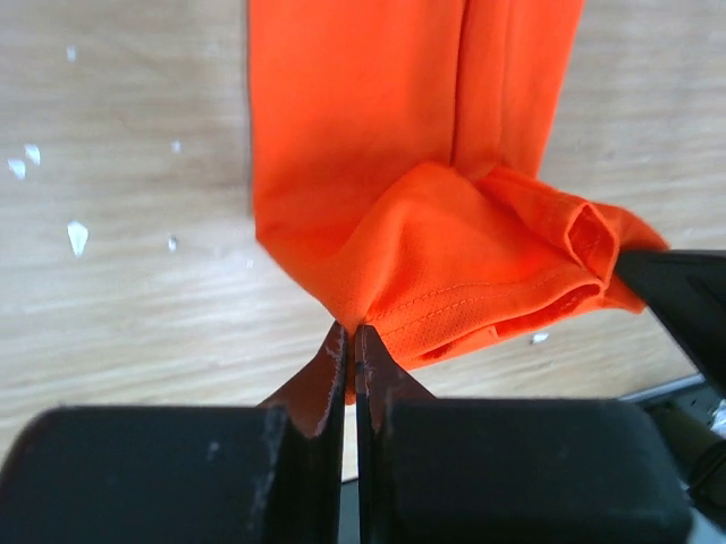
the point at (166, 219) or the point at (574, 245) farther away ... point at (166, 219)
viewer distance to the point at (566, 230) (centimeters) ... 19.5
the point at (111, 102) camera depth (centimeters) ... 21.9
the point at (537, 248) observed depth (centimeters) ... 21.0
the point at (284, 336) distance to camera (centimeters) ... 29.7
